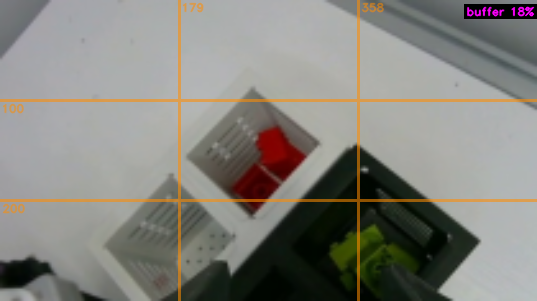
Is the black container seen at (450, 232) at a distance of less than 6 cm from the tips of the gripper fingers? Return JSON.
{"result": false}
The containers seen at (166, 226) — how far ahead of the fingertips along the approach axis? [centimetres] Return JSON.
{"result_cm": 14.6}
